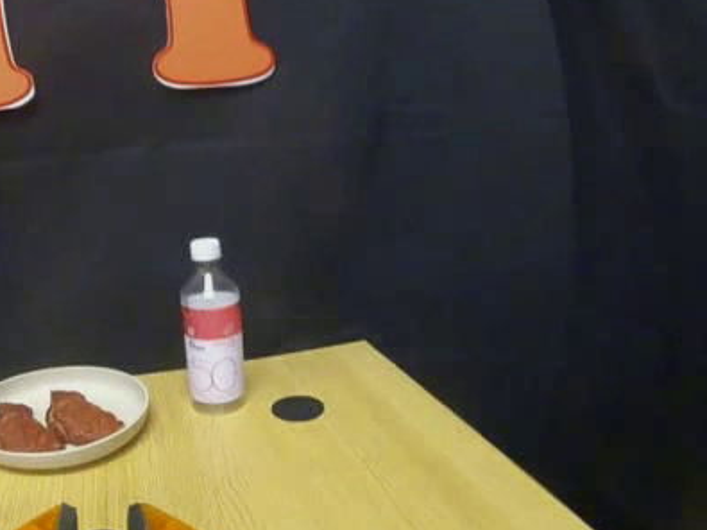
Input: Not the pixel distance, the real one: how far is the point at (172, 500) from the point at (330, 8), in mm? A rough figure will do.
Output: About 682 millimeters
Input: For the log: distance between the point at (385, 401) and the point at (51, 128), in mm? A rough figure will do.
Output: About 529 millimeters
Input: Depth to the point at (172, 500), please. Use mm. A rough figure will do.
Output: About 408 millimeters
